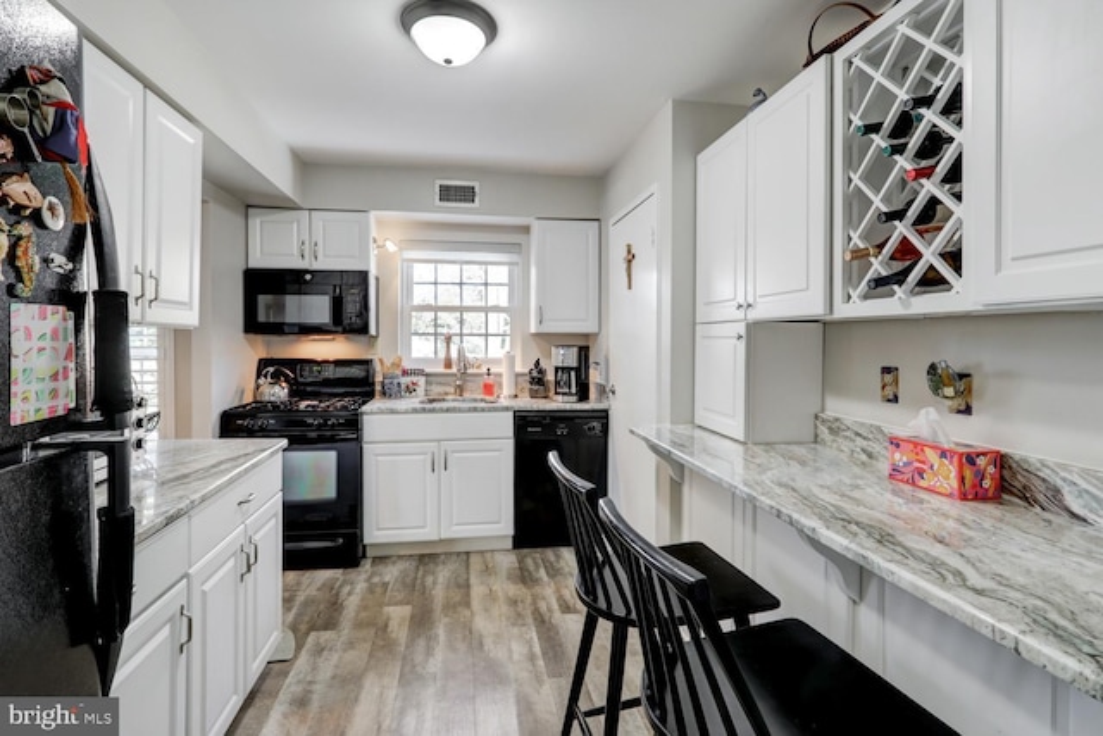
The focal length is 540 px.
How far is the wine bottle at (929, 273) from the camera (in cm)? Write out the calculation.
Edge pixels: (868, 288), (961, 260)
Actual size ~ 24.0 cm
Apparent size = sqrt((961 - 868)**2 + (288 - 260)**2) = 97 px
Distance = focal length * actual size / apparent size = 540 * 24.0 / 97 = 133.6 cm
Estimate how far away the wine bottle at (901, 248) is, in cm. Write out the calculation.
Edge pixels: (845, 260), (944, 225)
Actual size ~ 27.6 cm
Apparent size = sqrt((944 - 845)**2 + (260 - 225)**2) = 105 px
Distance = focal length * actual size / apparent size = 540 * 27.6 / 105 = 141.9 cm
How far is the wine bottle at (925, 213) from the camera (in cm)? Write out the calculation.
Edge pixels: (877, 219), (946, 207)
Actual size ~ 17.7 cm
Apparent size = sqrt((946 - 877)**2 + (219 - 207)**2) = 70 px
Distance = focal length * actual size / apparent size = 540 * 17.7 / 70 = 136.5 cm
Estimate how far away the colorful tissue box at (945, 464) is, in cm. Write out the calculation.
Edge pixels: (888, 461), (1001, 478)
Actual size ~ 27.7 cm
Apparent size = sqrt((1001 - 888)**2 + (478 - 461)**2) = 114 px
Distance = focal length * actual size / apparent size = 540 * 27.7 / 114 = 131.2 cm
